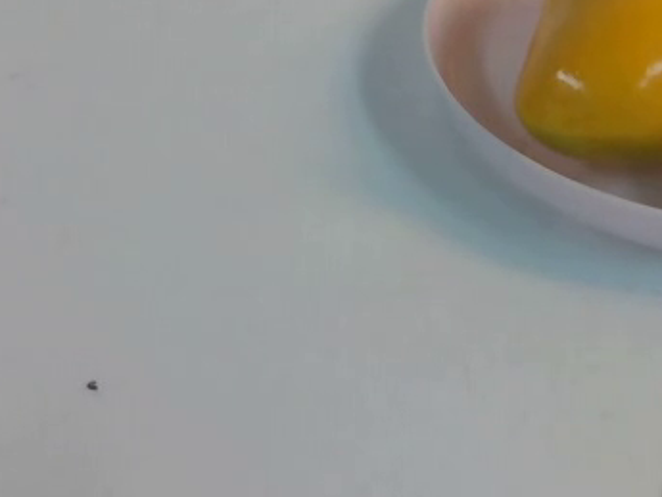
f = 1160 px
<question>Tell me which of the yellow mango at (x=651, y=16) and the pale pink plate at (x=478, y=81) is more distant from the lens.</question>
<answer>pale pink plate</answer>
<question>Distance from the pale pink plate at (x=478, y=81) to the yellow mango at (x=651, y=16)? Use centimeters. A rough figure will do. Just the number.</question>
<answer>8</answer>
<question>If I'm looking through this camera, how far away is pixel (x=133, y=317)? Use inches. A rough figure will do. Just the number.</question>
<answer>12</answer>
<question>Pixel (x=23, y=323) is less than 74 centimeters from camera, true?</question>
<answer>yes</answer>
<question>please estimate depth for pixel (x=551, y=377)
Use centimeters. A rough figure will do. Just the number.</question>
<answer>28</answer>
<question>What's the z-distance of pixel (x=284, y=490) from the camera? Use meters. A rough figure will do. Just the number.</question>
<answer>0.26</answer>
